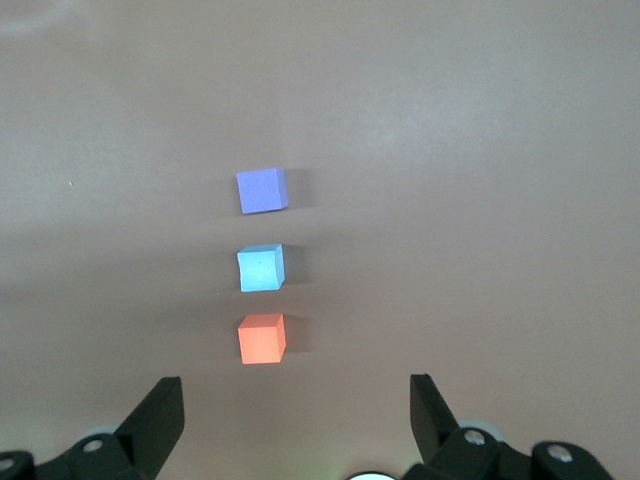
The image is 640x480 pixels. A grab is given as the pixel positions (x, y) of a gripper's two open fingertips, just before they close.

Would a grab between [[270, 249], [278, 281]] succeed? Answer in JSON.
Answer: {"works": false, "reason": "too_narrow"}

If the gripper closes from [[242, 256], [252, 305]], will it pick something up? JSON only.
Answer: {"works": false, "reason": "finger_hits_object"}

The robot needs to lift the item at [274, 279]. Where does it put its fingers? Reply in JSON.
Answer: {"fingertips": [[237, 269], [289, 268]]}

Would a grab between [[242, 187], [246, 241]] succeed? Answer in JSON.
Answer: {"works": false, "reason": "finger_hits_object"}

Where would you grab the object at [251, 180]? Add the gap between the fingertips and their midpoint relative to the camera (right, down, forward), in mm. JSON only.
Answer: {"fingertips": [[265, 214], [274, 164]], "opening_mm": 80, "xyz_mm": [-80, -79, 594]}

